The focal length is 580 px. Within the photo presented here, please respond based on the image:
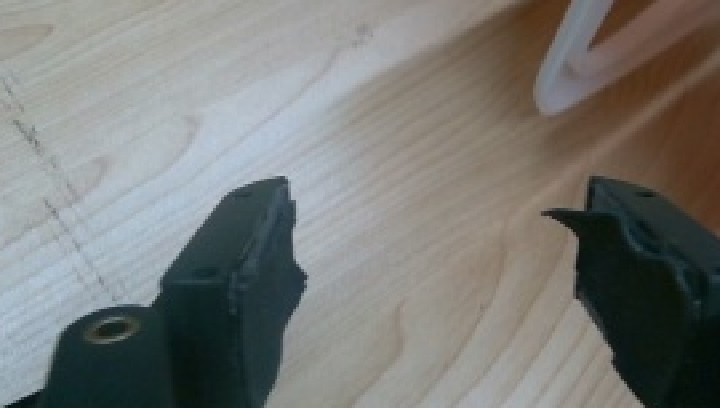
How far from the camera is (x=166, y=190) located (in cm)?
19.5

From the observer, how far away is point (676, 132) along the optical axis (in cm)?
25.7

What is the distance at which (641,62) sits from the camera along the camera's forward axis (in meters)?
0.273

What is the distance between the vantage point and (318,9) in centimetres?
24.4

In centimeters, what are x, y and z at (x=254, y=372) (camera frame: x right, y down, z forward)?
(-1.5, 2.5, 8.6)

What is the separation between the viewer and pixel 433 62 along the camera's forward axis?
0.245m

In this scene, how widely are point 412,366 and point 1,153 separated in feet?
0.480

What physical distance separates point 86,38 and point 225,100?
5.3 centimetres

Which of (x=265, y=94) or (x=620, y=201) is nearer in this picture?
(x=620, y=201)

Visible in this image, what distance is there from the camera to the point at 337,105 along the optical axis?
0.737ft

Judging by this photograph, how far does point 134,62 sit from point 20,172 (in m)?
0.055

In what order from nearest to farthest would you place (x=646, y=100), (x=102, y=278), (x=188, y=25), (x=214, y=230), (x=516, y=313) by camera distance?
1. (x=214, y=230)
2. (x=102, y=278)
3. (x=516, y=313)
4. (x=188, y=25)
5. (x=646, y=100)

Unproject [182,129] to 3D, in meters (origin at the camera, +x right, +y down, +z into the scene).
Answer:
(-0.061, -0.026, 0.206)

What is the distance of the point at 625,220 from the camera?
9.2cm

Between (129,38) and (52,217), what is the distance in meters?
0.074

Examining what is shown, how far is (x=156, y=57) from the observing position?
0.713ft

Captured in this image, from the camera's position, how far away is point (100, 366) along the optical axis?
0.068 metres

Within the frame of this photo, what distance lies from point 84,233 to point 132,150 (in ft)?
0.106

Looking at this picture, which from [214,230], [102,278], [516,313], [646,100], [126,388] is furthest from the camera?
[646,100]

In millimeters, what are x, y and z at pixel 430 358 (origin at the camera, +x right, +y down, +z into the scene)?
(23, 51, 187)

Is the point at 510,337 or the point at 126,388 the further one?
the point at 510,337

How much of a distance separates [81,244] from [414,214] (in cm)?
10.9

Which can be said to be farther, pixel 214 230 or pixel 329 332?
pixel 329 332
